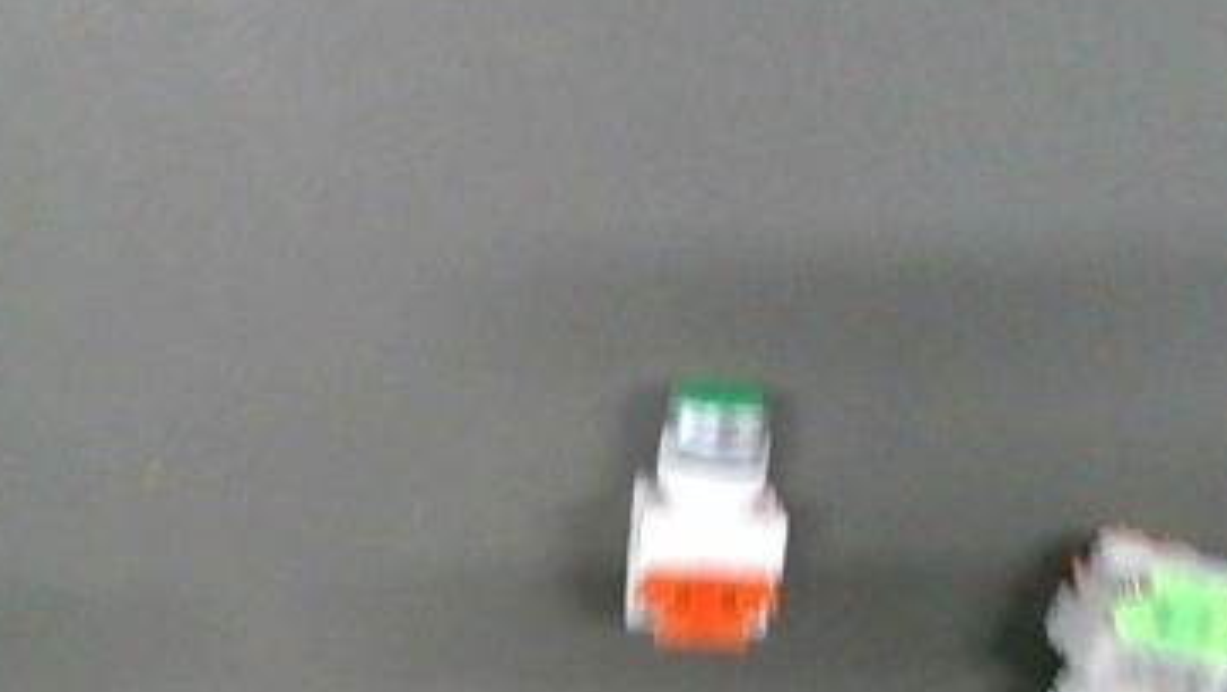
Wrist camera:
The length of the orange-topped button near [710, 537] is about 67mm.
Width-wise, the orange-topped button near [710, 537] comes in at 39mm.
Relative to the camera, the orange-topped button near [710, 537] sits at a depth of 329mm.
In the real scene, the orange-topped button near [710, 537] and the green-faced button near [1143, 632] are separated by 114mm, point to point.
